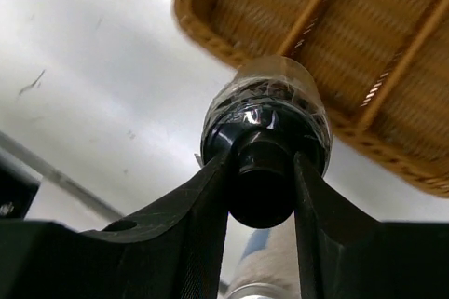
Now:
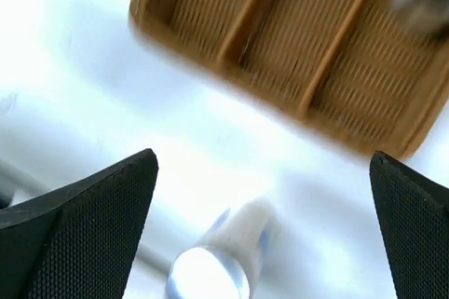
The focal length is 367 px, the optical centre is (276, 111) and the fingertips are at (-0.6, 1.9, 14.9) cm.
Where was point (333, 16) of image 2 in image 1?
[403, 17]
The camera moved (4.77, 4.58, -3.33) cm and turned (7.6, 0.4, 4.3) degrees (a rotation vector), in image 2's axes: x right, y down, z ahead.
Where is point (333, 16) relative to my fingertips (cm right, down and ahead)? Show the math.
In image 1: (403, 17)
Lens distortion: small
With the camera's turn undone = (403, 17) rotated by (-7.6, -0.4, -4.3) degrees = (391, 59)
Shift in x = 391 - 333 = 58 px
Pixels from centre = 391 - 276 = 115 px
Depth = (focal length * move right - pixels from centre * move ahead) / shift = (367 * 4.77 - 115 * (-3.33)) / 58 = (1750.59 - (-382.95)) / 58 = 2133.54 / 58 = 36.8 cm
Right of the camera = (x - centre x) * depth / focal length = (333 - 276) * 36.8 / 367 = 5.7 cm
Down from the camera = (y - centre y) * depth / focal length = (16 - 111) * 36.8 / 367 = -9.5 cm
From the fingertips = (right, down, depth) - fingertips = (5.7, -9.5, 36.8) - (-0.6, 1.9, 14.9) = (6.3, -11.4, 21.9) cm
If I closed now, would that point be between the fingertips? no
